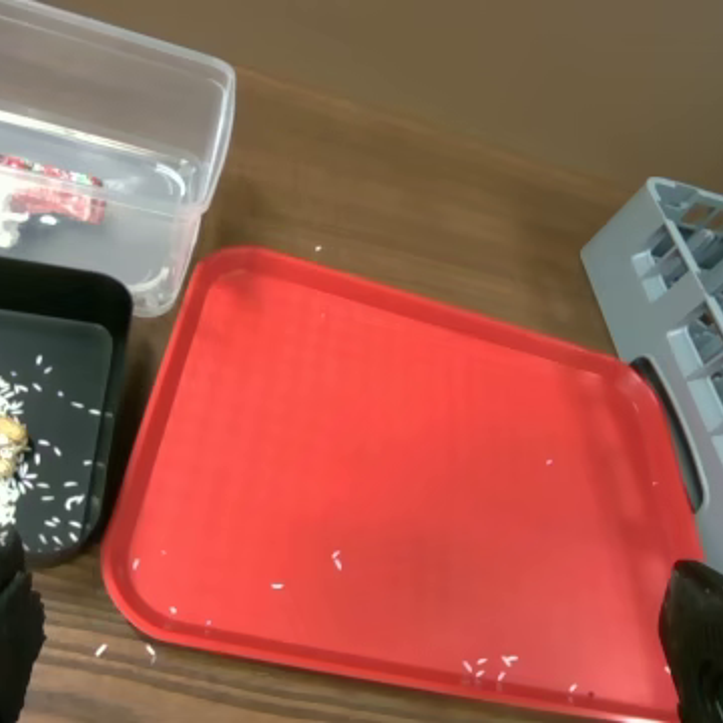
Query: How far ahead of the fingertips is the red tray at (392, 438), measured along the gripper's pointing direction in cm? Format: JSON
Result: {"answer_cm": 32.4}
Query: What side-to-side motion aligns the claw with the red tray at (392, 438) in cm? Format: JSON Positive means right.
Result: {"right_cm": 3.0}
